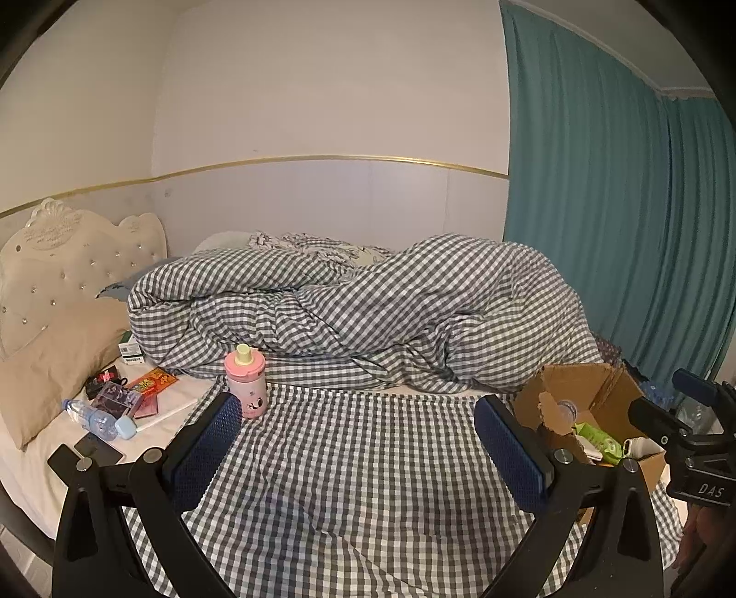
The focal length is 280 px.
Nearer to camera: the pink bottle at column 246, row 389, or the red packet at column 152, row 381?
The pink bottle
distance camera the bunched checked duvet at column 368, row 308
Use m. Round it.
0.57 meters
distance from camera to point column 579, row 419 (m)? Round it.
0.49 meters
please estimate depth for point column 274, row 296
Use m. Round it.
0.67 meters
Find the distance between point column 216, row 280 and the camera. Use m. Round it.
0.60 meters
